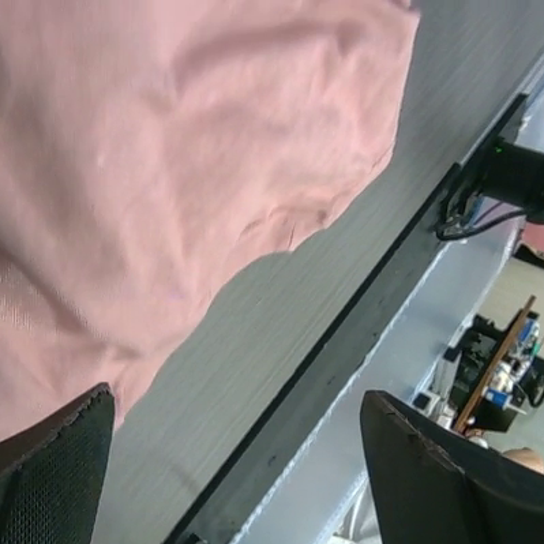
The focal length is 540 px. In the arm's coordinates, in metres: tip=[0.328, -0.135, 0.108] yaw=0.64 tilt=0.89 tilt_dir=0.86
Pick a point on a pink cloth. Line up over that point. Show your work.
Pink cloth: pixel (131, 149)
Spot straight below the gripper: (101, 310)
Error right in the image ≈ 0.020 m
Error up in the image ≈ 0.050 m
Image right, in the arm's axes = (cos(yaw), sin(yaw)) = (cos(0.64), sin(0.64)) = (0.802, 0.597)
Image up, in the arm's axes = (-sin(yaw), cos(yaw)) = (-0.597, 0.802)
Move = error right × image right + error up × image up = 0.020 × (0.802, 0.597) + 0.050 × (-0.597, 0.802) = (-0.014, 0.052) m
Target = tip + move = (0.328, -0.135) + (-0.014, 0.052) = (0.314, -0.083) m
Length of the move = √((-0.014)² + 0.052²) = 0.054 m
Lined up before moving (within 0.02 m)? 0.054 ≥ 0.02, so no
